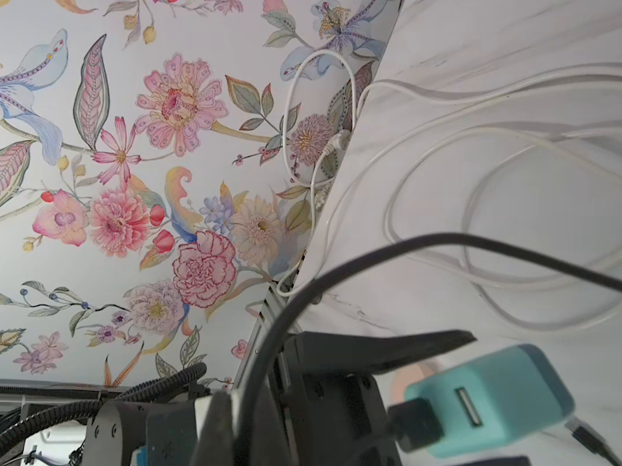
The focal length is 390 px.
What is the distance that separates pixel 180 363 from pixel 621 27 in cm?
80.6

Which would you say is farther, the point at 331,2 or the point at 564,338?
the point at 331,2

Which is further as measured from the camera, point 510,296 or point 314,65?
point 314,65

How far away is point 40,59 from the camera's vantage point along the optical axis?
0.467 m

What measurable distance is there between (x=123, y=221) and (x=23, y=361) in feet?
1.058

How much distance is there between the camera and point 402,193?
563mm

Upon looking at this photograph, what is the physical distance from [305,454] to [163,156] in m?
0.529

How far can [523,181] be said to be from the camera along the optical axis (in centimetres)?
43.6

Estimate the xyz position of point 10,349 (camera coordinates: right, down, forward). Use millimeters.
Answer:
(-547, 201, 624)

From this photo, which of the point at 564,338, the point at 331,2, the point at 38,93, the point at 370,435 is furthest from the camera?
the point at 331,2

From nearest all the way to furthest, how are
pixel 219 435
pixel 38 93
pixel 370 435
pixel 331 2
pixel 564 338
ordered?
pixel 219 435 < pixel 370 435 < pixel 564 338 < pixel 38 93 < pixel 331 2

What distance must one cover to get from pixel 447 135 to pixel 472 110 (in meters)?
0.040

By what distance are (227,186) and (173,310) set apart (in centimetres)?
26.1

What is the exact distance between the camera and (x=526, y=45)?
1.482ft

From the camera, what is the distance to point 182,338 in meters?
0.783

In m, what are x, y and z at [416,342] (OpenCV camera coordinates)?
(0.050, 0.050, 0.219)

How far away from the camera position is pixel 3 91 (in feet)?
1.507

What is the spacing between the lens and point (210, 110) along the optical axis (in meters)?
0.615

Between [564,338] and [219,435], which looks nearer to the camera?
[219,435]

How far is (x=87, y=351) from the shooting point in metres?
0.697

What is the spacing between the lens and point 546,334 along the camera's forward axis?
401 mm

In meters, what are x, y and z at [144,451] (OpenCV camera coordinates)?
(-0.087, 0.104, 0.194)

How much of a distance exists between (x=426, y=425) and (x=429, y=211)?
0.351 m
